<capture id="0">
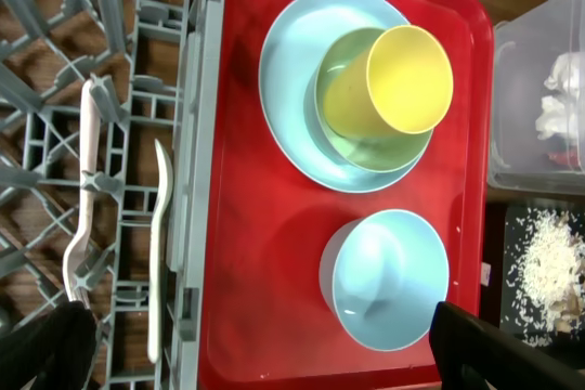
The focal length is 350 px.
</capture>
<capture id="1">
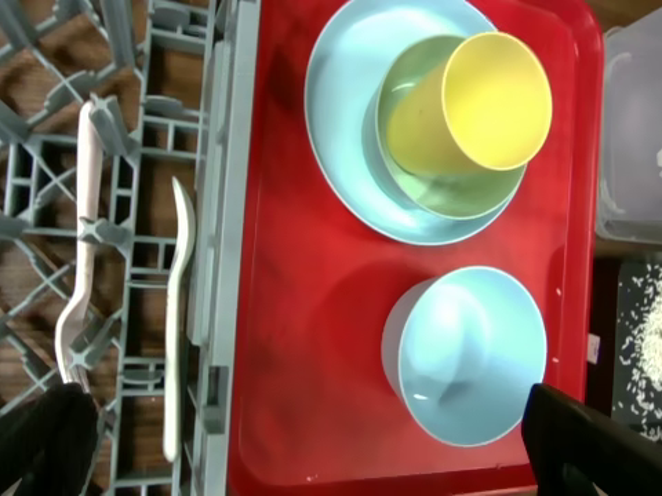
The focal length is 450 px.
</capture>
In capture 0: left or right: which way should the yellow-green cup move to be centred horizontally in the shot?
Left
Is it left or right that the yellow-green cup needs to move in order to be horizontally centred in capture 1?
Left
